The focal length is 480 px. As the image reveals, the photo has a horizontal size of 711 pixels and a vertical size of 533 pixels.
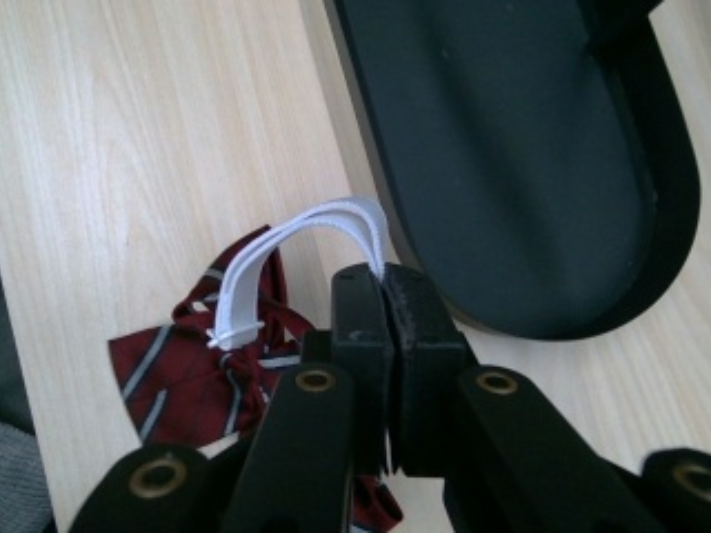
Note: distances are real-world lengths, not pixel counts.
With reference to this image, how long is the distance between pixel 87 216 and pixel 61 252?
0.022m

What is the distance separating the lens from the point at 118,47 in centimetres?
25.1

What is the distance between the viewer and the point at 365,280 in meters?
0.106

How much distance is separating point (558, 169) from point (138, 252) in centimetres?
22.8

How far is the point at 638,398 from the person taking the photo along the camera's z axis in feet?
0.872

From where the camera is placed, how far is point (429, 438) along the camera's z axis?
79mm

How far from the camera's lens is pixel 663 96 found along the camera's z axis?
0.257 metres

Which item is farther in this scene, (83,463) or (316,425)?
(83,463)

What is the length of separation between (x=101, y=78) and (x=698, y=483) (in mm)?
287

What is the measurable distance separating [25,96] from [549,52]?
0.286 m

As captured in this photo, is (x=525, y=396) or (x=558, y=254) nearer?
(x=525, y=396)

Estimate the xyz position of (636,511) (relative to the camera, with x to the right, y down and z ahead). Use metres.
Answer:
(0.028, 0.024, 0.049)

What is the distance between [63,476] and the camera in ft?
0.732

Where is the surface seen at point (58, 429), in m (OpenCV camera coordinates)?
(-0.144, 0.079, 0.225)

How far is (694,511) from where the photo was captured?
0.052m

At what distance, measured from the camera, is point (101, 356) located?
0.232m

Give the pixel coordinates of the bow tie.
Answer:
[192, 367]

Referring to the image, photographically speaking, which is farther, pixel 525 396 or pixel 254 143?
pixel 254 143
